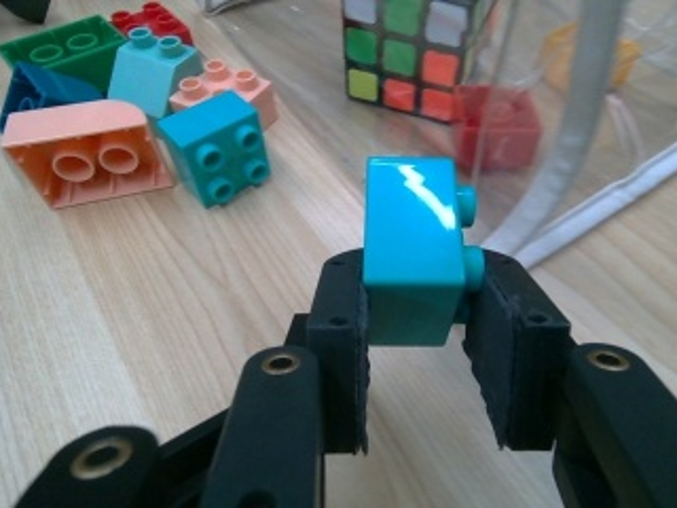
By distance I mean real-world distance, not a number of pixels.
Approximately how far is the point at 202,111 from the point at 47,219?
0.07m

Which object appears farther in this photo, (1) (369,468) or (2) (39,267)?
(2) (39,267)

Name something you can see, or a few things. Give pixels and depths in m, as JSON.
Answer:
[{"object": "colour cube", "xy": [413, 53], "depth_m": 0.193}, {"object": "red brick", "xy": [500, 128], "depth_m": 0.177}, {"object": "teal brick", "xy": [411, 248], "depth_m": 0.077}]

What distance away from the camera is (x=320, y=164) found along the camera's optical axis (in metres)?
0.20

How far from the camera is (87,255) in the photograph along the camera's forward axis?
177mm

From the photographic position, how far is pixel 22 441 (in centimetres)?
13.7

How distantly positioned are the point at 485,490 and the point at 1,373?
14.8cm

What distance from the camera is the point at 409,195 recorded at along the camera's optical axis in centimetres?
8.1

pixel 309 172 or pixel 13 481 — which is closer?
pixel 13 481

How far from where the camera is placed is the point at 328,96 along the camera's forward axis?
0.757ft

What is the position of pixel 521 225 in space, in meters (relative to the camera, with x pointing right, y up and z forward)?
(0.058, 0.009, 0.142)

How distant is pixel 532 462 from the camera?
124 mm

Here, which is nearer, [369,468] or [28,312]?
[369,468]

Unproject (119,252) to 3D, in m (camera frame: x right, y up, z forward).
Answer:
(-0.080, 0.000, 0.176)

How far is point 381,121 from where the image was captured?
0.22 meters

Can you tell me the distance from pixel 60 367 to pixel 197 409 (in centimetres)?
4.7

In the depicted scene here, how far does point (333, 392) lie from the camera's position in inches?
2.77
